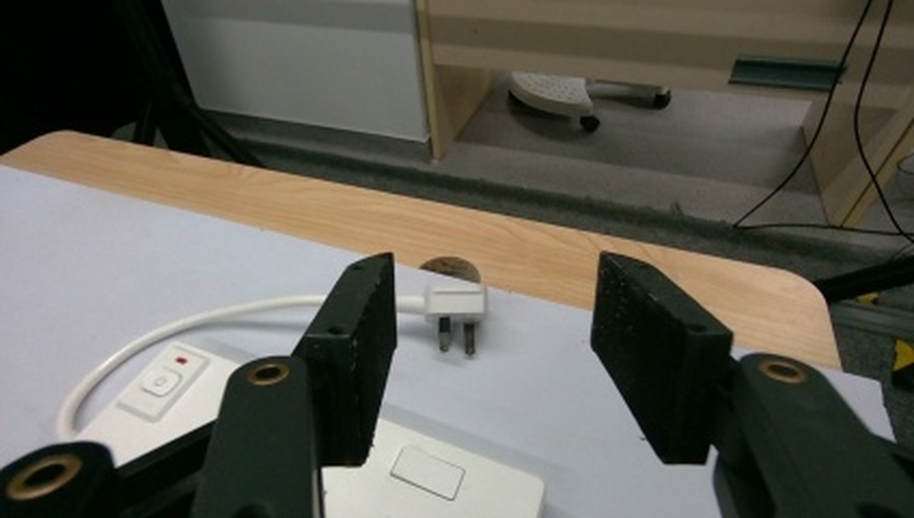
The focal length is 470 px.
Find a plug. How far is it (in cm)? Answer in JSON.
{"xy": [455, 301], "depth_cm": 26.0}
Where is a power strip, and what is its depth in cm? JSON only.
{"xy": [423, 478], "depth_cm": 19.9}
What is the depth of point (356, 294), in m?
0.09
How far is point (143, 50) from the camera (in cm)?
124.9
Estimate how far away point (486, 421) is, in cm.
24.3
